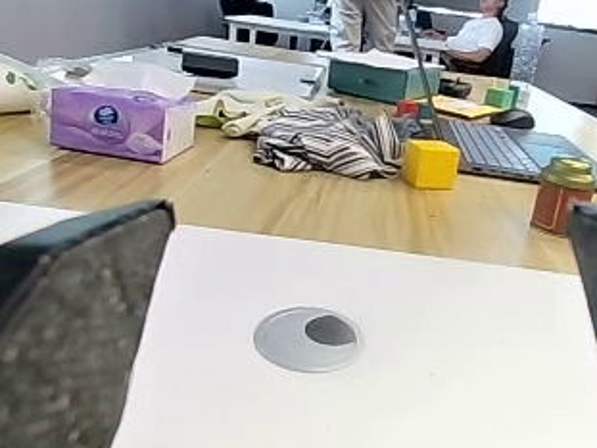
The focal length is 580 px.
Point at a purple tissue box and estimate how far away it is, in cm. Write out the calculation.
Position in the image: (110, 122)
Opposite edges: (117, 157), (126, 90)
Apparent span = sqrt((126 - 117)^2 + (157 - 90)^2) = 68 px
Physical span ≈ 6.5 cm
Depth = focal length * physical span / apparent span = 580 * 6.5 / 68 = 55.4 cm
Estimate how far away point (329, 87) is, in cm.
115.2
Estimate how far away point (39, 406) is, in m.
0.06
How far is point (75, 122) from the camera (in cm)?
56.2
